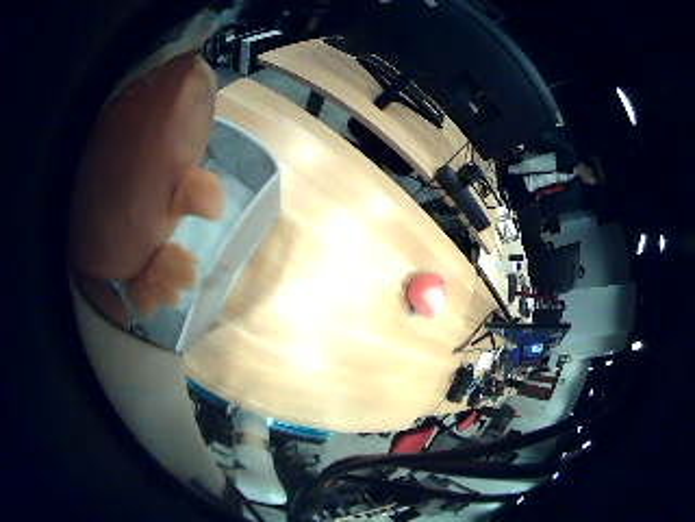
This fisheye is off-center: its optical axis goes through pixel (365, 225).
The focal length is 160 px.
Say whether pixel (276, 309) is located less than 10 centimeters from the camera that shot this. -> No
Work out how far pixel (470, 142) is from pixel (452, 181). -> 19.3 centimeters
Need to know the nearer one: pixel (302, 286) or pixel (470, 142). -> Pixel (302, 286)
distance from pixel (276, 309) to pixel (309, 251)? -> 14.5 centimeters
